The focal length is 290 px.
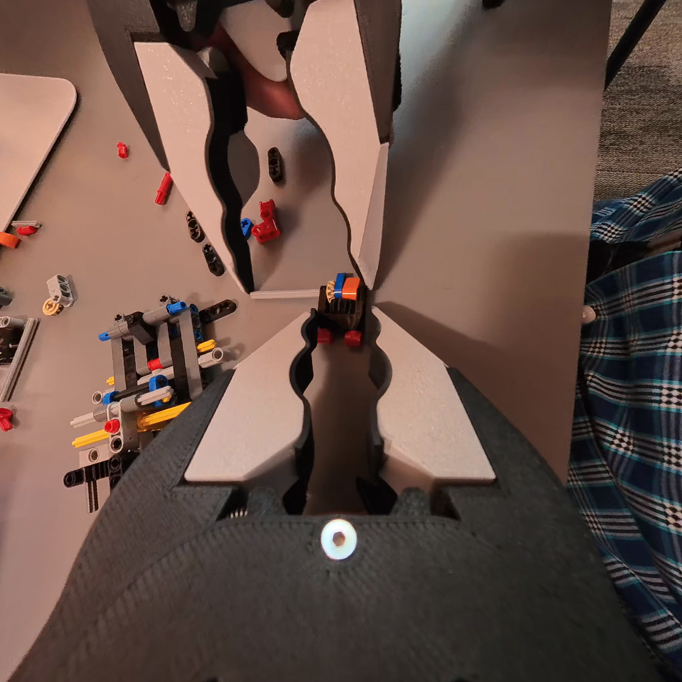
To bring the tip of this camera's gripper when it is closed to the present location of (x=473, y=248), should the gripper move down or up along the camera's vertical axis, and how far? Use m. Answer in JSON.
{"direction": "up", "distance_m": 0.034}

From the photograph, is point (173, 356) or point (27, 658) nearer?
point (27, 658)

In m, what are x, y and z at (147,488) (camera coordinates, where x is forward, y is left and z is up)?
(0.060, 0.041, -0.031)

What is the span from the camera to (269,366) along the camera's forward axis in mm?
95

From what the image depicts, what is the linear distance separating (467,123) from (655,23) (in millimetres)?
1591

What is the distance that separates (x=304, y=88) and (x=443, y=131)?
0.358 feet

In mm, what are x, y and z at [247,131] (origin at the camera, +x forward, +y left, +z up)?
(198, 65, 145)

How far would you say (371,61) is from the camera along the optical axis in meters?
0.091

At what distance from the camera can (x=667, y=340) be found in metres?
0.106

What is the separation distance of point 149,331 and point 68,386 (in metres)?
0.075

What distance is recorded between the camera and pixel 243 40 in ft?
0.367

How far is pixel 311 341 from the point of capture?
127 millimetres

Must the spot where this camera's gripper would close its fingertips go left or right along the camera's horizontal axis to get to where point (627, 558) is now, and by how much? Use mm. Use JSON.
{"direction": "right", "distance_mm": 121}

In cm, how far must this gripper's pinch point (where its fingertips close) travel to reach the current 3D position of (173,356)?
9.6

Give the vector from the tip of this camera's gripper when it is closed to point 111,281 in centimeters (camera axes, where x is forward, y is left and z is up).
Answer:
(4.0, 15.4, 2.4)

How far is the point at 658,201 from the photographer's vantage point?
16.2 cm

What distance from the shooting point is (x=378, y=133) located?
102mm

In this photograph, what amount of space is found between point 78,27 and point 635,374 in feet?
1.604

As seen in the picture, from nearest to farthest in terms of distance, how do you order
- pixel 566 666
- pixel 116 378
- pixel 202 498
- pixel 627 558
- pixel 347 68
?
pixel 566 666 → pixel 202 498 → pixel 347 68 → pixel 627 558 → pixel 116 378

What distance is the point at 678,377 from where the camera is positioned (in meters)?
0.100

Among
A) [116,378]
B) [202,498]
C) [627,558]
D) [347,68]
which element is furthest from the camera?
[116,378]

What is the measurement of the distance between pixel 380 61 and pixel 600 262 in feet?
0.453

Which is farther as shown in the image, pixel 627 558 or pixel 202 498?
pixel 627 558

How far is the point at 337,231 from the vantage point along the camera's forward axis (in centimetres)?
16.9

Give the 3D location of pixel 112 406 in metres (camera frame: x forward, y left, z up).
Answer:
(0.132, 0.106, -0.030)

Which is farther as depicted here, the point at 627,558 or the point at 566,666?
the point at 627,558

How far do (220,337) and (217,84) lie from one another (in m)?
0.115
